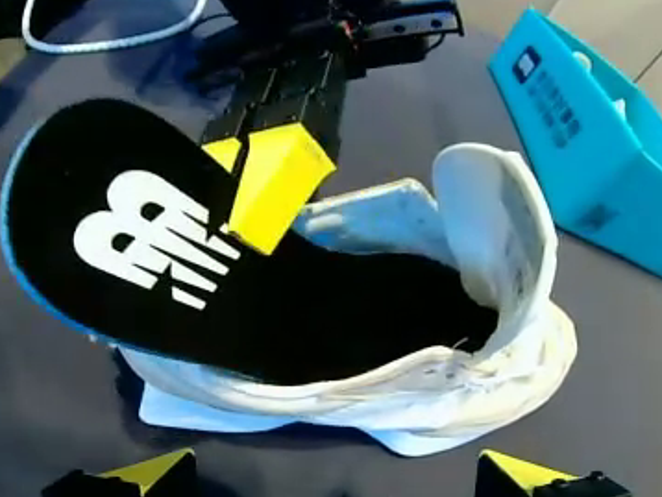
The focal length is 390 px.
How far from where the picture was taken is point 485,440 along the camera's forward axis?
22.7 centimetres

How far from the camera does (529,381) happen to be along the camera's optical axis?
0.642 feet

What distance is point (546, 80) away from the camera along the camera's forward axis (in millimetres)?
429

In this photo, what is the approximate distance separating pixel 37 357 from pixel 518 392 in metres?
0.28

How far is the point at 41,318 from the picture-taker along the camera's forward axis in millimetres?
190

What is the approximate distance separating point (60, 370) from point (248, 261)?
0.15 m

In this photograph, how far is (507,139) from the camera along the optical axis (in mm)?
454

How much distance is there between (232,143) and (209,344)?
7.0 centimetres

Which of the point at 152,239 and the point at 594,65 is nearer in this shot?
the point at 152,239

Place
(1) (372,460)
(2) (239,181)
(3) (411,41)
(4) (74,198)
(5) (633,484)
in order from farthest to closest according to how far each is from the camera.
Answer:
1. (5) (633,484)
2. (1) (372,460)
3. (3) (411,41)
4. (2) (239,181)
5. (4) (74,198)

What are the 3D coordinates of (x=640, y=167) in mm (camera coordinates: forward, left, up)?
(291, -301, 97)

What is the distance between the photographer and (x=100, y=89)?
310 millimetres

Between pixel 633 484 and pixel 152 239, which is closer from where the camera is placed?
pixel 152 239

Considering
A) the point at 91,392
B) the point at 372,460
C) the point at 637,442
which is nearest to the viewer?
the point at 91,392

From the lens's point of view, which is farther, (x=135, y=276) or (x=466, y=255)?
(x=466, y=255)

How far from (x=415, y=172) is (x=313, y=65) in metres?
0.23

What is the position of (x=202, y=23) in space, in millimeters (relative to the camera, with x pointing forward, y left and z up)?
(417, 160, 293)

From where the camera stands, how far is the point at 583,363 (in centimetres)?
29.2

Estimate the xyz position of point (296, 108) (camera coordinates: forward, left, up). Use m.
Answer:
(0.125, 0.011, 0.047)

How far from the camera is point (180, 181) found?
0.330ft

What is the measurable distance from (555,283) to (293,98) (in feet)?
1.05

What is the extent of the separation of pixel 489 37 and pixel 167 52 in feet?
2.15

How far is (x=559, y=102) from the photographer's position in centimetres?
40.0
